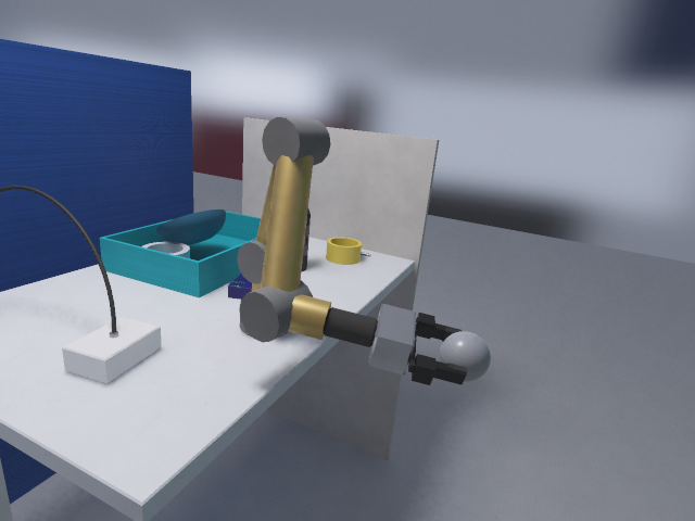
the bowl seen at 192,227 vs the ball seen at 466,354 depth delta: 17in
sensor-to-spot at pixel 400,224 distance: 48in
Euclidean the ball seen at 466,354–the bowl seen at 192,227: 27in
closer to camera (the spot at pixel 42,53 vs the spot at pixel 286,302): The spot at pixel 286,302
